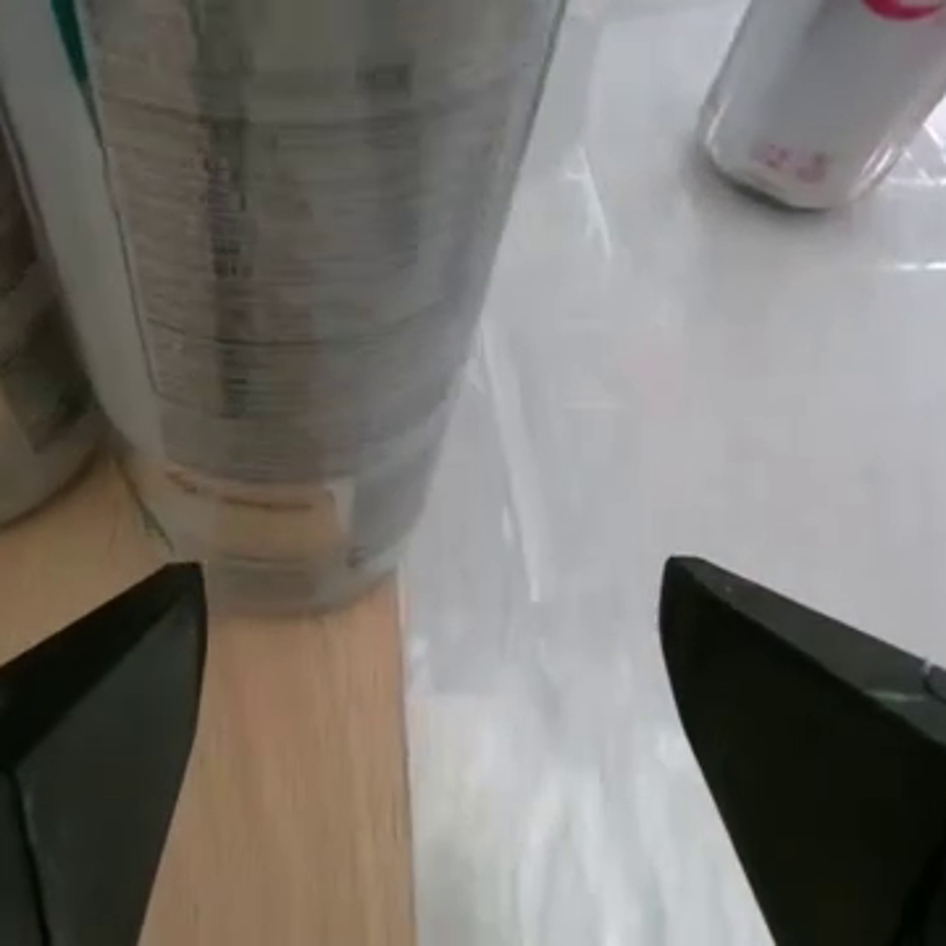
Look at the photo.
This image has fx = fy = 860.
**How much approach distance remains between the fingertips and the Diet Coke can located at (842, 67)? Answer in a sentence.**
Along where the gripper points, the separation between its tips and the Diet Coke can located at (842, 67) is 6.9 in.

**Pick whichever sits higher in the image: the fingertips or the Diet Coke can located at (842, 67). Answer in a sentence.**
The Diet Coke can located at (842, 67) is higher in the image.

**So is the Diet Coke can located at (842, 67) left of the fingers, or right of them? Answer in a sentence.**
Aligning the TCP with the Diet Coke can located at (842, 67) requires a shift to the right.

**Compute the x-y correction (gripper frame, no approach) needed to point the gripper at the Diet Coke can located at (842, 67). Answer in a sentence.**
In gripper coordinates, pointing the fingers straight at the Diet Coke can located at (842, 67) calls for a shift of 5.2 in right and 3.1 in up.

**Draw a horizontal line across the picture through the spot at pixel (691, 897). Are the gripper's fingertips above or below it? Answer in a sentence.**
The gripper's fingertips appear above the spot at pixel (691, 897) in the picture.

